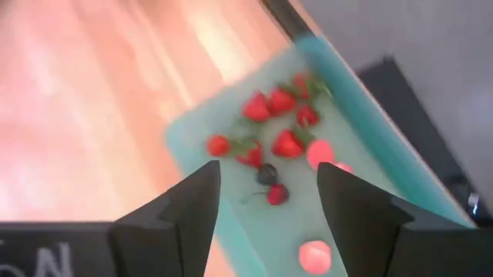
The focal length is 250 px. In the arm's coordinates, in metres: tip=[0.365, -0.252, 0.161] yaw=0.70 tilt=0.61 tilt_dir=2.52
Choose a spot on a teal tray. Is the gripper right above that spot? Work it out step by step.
Teal tray: at (263, 231)
Going straight down, the gripper lands at: (281, 188)
Offset right in the image ~ -0.021 m
Offset up in the image ~ -0.045 m
Image right, in the arm's axes = (cos(yaw), sin(yaw)) = (cos(0.70), sin(0.70)) = (0.765, 0.644)
Image up, in the arm's axes = (-sin(yaw), cos(yaw)) = (-0.644, 0.765)
Move = offset right * image right + offset up * image up = -0.021 * (0.765, 0.644) + (-0.045) * (-0.644, 0.765) = (0.013, -0.048) m
Goal = tip + move = (0.365, -0.252) + (0.013, -0.048) = (0.378, -0.300) m
Length of the move = sqrt(0.013**2 + (-0.048)**2) = 0.050 m
Lined up (within 0.02 m)? 0.050 >= 0.02, so no
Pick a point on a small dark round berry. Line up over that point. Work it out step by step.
Small dark round berry: at (267, 175)
Going straight down, the gripper lands at: (281, 188)
Offset right in the image ~ -0.015 m
Offset up in the image ~ 0.014 m
Image right, in the arm's axes = (cos(yaw), sin(yaw)) = (cos(0.70), sin(0.70)) = (0.765, 0.644)
Image up, in the arm's axes = (-sin(yaw), cos(yaw)) = (-0.644, 0.765)
Move = offset right * image right + offset up * image up = -0.015 * (0.765, 0.644) + 0.014 * (-0.644, 0.765) = (-0.020, 0.001) m
Goal = tip + move = (0.365, -0.252) + (-0.020, 0.001) = (0.345, -0.251) m
Length of the move = sqrt((-0.020)**2 + 0.001**2) = 0.02002 m
Already lined up (within 0.02 m)? 0.02002 >= 0.02, so no
